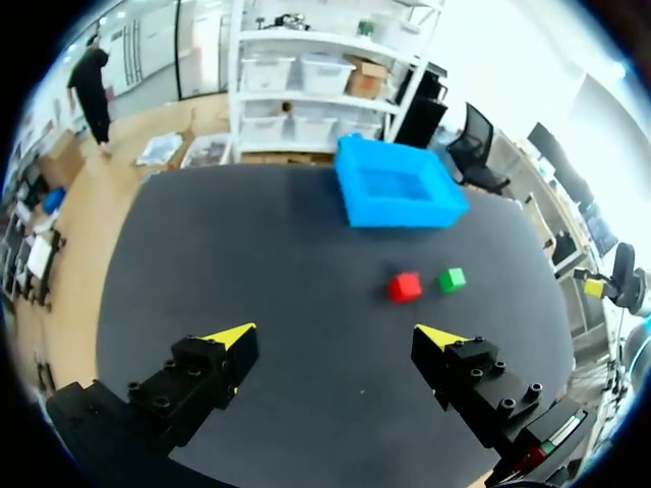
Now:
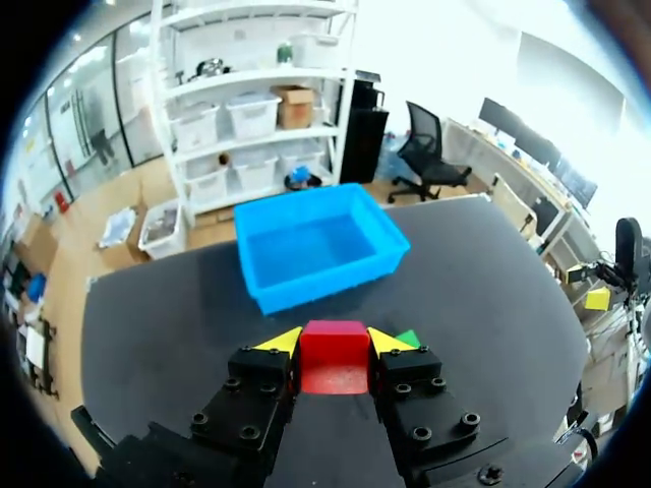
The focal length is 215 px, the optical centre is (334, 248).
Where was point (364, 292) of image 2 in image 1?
[424, 233]
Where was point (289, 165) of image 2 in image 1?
[345, 128]
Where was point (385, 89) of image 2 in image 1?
[448, 86]
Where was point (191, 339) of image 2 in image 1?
[274, 232]
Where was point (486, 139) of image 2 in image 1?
[529, 161]
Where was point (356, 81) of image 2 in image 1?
[426, 71]
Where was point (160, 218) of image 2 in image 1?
[205, 148]
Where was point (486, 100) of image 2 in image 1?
[538, 124]
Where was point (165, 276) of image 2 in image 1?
[249, 177]
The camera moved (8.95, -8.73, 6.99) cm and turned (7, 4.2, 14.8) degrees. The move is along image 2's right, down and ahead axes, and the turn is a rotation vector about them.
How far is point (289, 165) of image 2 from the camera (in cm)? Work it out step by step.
Match in image 1: (345, 128)
Lens distortion: too large to triangulate
Estimated depth ~ 132.6 cm
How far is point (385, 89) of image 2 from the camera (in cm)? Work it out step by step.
Match in image 1: (448, 86)
Lens distortion: too large to triangulate
Estimated depth ~ 153.4 cm
